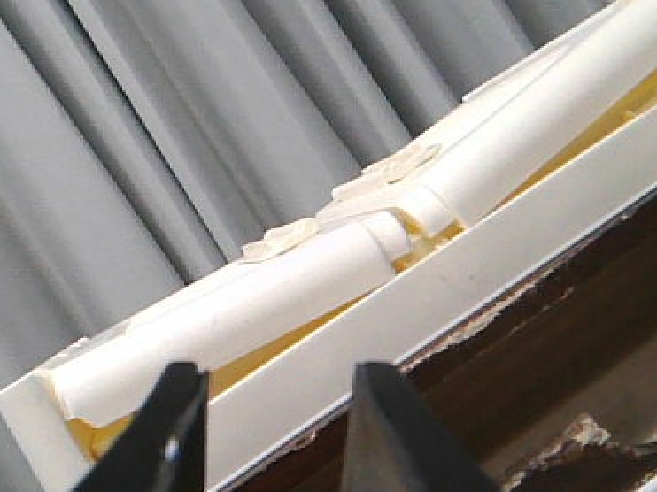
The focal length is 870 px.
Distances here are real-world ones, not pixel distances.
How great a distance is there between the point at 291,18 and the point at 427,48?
179mm

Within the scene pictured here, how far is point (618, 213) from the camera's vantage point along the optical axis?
351 mm

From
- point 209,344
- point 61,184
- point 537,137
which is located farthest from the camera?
point 61,184

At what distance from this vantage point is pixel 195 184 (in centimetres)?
85.1

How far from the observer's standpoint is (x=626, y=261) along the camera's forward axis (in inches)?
13.84

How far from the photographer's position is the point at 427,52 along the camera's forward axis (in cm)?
100.9

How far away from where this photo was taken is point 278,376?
323mm

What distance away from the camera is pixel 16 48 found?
821 mm

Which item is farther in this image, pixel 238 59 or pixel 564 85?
pixel 238 59

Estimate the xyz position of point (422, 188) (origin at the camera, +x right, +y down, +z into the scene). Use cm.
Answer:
(3.7, -2.3, 34.9)

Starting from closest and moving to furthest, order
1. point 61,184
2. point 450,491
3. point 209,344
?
point 450,491 < point 209,344 < point 61,184

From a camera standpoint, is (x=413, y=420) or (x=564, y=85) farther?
(x=564, y=85)

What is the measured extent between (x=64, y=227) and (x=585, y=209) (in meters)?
0.605

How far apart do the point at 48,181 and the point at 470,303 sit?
0.596 m

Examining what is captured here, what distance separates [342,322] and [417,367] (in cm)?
3.1

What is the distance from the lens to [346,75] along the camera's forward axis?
931 millimetres

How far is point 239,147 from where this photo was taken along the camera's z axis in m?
0.906

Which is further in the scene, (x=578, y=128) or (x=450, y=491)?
(x=578, y=128)

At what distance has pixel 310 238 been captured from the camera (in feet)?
1.174

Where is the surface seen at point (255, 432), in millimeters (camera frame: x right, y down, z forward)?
(-26, 67, 318)

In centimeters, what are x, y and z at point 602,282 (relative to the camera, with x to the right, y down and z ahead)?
(10.7, 1.4, 35.4)

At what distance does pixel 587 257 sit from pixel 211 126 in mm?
617

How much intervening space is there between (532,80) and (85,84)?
22.39 inches
